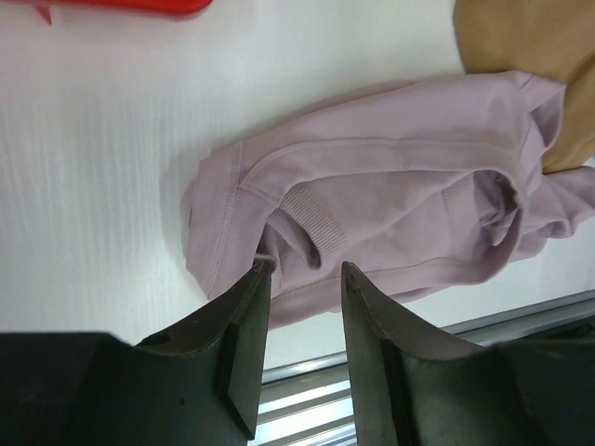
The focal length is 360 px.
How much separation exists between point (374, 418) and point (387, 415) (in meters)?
0.011

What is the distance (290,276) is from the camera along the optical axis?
10.11 inches

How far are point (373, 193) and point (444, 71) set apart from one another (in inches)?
5.38

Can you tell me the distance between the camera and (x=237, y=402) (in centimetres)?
7.8

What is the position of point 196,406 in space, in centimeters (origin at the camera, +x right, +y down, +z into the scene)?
(-1.7, 3.0, 5.8)

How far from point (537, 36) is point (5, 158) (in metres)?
0.372

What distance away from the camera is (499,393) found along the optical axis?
0.104ft

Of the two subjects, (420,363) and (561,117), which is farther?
(561,117)

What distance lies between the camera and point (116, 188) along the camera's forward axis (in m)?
0.220

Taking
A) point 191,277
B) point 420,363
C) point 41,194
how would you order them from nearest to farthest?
1. point 420,363
2. point 41,194
3. point 191,277

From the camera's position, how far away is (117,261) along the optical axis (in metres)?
0.229

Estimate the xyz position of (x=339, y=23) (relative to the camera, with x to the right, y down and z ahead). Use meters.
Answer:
(0.027, -0.142, 0.256)

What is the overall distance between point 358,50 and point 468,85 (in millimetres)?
89

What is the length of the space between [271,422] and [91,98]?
27.6 centimetres

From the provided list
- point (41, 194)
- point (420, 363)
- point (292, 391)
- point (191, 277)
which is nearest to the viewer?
point (420, 363)

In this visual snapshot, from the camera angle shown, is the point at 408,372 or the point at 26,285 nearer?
the point at 408,372

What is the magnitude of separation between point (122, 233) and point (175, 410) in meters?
0.200

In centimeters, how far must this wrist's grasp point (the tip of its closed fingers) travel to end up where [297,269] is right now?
10.6

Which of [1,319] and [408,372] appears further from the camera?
[1,319]

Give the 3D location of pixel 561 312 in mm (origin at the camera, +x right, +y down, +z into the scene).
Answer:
(326, 112, 452)

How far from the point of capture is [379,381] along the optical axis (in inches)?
2.57

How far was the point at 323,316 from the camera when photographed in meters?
0.305

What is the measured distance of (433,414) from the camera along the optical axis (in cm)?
4.8

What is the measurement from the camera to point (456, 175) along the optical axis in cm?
27.3

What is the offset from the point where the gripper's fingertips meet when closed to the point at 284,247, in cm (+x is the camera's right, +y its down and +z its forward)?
(-1.3, -0.3, 9.6)

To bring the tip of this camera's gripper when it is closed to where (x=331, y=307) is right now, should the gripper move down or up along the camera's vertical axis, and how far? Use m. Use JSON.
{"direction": "down", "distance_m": 0.043}

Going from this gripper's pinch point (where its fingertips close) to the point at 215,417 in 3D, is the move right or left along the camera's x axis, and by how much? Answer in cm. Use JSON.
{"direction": "left", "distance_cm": 1.7}
